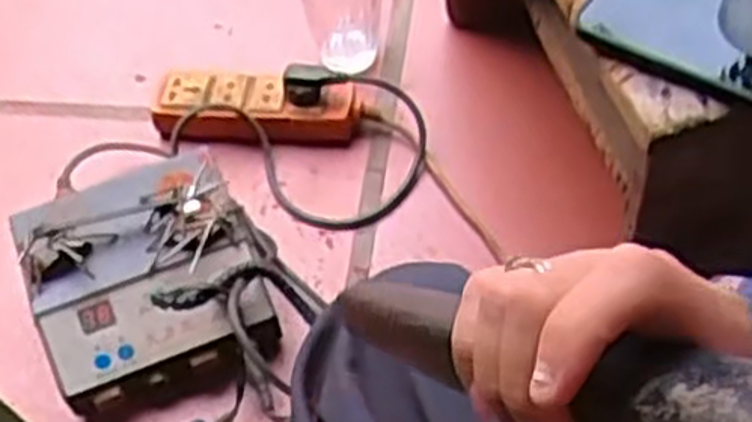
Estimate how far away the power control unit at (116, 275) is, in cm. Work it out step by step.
Opposite edges: (32, 317), (249, 246)
Real span ≈ 18.6 cm
Span in pixels = √((249 − 32)² + (317 − 246)²) = 228 px
Focal length ≈ 1060 px
Depth = focal length × real span ÷ span in pixels = 1060 × 18.6 ÷ 228 = 86.5 cm
